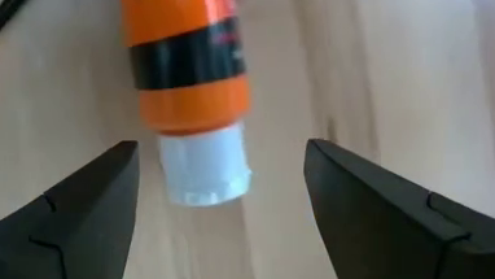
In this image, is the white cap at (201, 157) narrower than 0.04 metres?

yes

